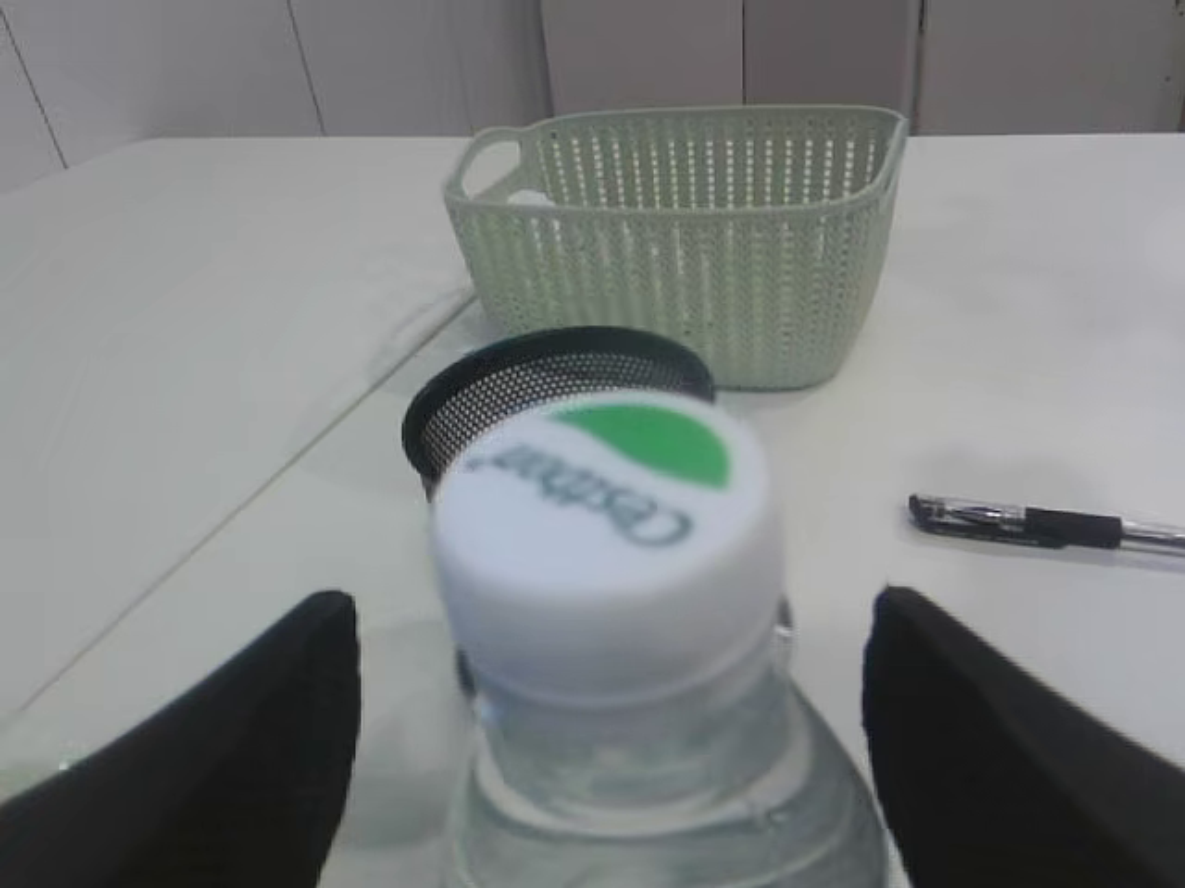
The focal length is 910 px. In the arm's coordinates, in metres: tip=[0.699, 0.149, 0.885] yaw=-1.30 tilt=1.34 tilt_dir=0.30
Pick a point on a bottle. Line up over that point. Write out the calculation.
Bottle: pixel (656, 531)
Where the gripper would land: below the picture
Error right in the picture ≈ 0.008 m
Error up in the picture ≈ -0.026 m (measured in the arm's xy plane; from this camera angle, the point appears above the landing spot)
Picture right, in the arm's axes = (cos(yaw), sin(yaw)) = (cos(-1.30), sin(-1.30)) = (0.267, -0.964)
Picture up, in the arm's axes = (-sin(yaw), cos(yaw)) = (0.964, 0.267)
Move = error right · picture right + error up · picture up = 0.008 · (0.267, -0.964) + (-0.026) · (0.964, 0.267) = (-0.023, -0.015) m
Target = tip + move = (0.699, 0.149) + (-0.023, -0.015) = (0.676, 0.134) m
Distance to move = √((-0.023)² + (-0.015)²) = 0.027 m
Lined up before moving (within 0.02 m)? 0.027 ≥ 0.02, so no
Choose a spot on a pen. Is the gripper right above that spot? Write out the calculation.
Pen: pixel (1047, 528)
Where the gripper would land: below the picture
Error right in the picture ≈ 0.137 m
Error up in the picture ≈ 0.156 m
Picture right, in the arm's axes = (cos(yaw), sin(yaw)) = (cos(-1.30), sin(-1.30)) = (0.267, -0.964)
Picture up, in the arm's axes = (-sin(yaw), cos(yaw)) = (0.964, 0.267)
Move = error right · picture right + error up · picture up = 0.137 · (0.267, -0.964) + 0.156 · (0.964, 0.267) = (0.187, -0.090) m
Target = tip + move = (0.699, 0.149) + (0.187, -0.090) = (0.886, 0.059) m
Distance to move = √(0.187² + (-0.090)²) = 0.208 m
Lined up (within 0.02 m)? 0.208 ≥ 0.02, so no
